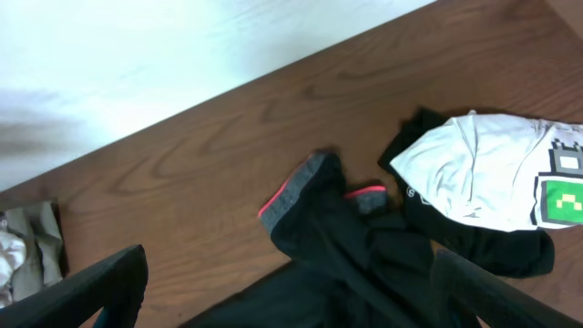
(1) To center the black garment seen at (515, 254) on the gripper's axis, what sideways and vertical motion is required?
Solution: The gripper should go 11 in to the right and 8 in down.
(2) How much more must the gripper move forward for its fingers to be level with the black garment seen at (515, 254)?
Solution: 9 in ahead.
